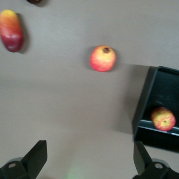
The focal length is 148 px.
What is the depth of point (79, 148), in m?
0.59
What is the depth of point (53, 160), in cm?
61.5
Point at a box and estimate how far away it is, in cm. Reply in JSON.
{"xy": [144, 99], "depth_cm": 44.0}
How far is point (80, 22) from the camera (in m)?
0.46
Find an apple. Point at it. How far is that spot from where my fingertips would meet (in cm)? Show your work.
Where the fingertips would meet: pixel (90, 148), depth ≈ 16.4 cm
Apple: pixel (163, 119), depth ≈ 45.9 cm
Forward = object depth - fingertip depth = 45.9 - 16.4 = 29.5 cm
Right of the fingertips ≈ 20.9 cm
Down from the fingertips ≈ 2.0 cm
Distance = √(forward² + right² + down²) = √(29.5² + 20.9² + 2.0²) = 36.2 cm
